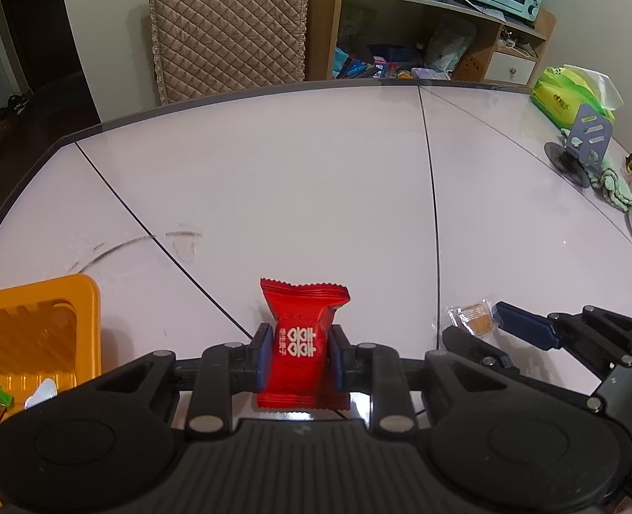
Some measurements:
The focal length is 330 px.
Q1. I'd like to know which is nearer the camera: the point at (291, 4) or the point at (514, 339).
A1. The point at (514, 339).

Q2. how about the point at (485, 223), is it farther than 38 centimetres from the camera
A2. No.

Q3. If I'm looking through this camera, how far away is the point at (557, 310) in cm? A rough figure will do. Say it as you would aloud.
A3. Twenty-two centimetres.

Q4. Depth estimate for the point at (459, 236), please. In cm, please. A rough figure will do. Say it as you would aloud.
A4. Twenty-five centimetres.

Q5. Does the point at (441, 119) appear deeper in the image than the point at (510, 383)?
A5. Yes.

